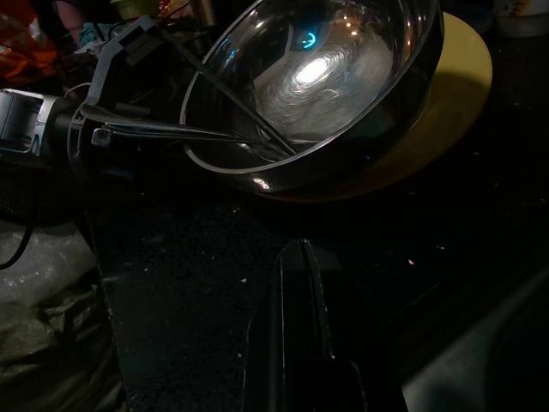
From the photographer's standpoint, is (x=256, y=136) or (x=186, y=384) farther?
(x=256, y=136)

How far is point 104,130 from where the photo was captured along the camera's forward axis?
21.0cm

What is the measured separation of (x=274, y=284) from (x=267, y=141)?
0.542 feet

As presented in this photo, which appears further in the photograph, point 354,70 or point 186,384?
point 354,70

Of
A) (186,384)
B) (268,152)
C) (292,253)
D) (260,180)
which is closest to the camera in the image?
(292,253)

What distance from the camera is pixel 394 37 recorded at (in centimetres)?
20.5

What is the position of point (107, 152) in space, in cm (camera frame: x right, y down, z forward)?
(-11.1, -2.8, 22.1)

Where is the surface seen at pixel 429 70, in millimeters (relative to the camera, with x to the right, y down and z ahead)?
(73, -59, 162)

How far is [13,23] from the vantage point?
979 millimetres

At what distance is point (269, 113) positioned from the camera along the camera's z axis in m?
0.248

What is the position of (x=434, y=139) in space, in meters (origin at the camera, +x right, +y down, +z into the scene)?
(0.102, -0.036, 0.218)

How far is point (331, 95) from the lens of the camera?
229 millimetres

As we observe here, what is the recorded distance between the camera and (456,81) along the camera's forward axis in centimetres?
23.8

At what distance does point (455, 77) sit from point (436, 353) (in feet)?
0.619

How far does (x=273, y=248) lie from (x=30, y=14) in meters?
1.227

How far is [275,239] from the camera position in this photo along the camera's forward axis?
0.668 ft

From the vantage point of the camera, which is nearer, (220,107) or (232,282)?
(232,282)

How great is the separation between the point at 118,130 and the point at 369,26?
17.6 centimetres

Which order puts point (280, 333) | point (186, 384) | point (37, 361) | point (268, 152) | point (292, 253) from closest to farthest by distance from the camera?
point (280, 333) → point (292, 253) → point (186, 384) → point (268, 152) → point (37, 361)

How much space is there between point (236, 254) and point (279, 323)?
0.136m

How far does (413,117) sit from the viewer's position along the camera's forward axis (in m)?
0.176

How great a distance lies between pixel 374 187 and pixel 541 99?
164 millimetres

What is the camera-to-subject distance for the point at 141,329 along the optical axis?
0.583ft
